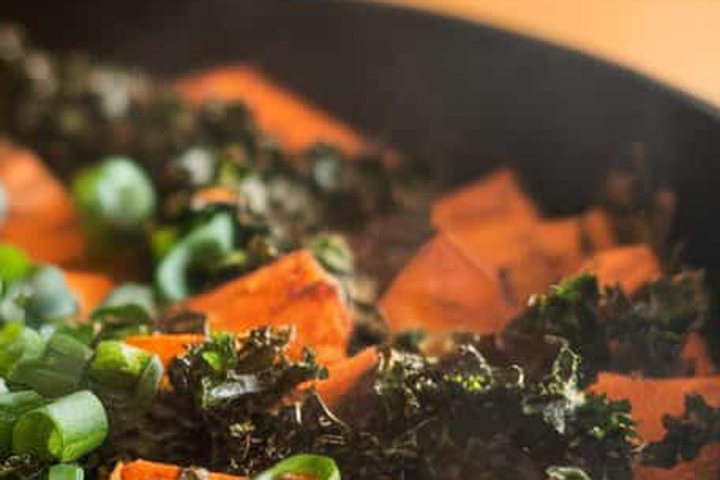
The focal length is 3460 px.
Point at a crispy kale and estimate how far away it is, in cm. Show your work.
Location: (469, 427)
Endpoints: (299, 422), (632, 430)
Size in pixels = √((632 - 299)² + (430 - 422)²) = 333 px
Actual size ≈ 5.8 cm
Distance = focal length · actual size / size in pixels = 3460 · 5.8 / 333 = 60.3 cm
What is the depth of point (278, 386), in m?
0.61
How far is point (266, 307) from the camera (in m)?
0.66
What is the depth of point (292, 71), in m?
0.78
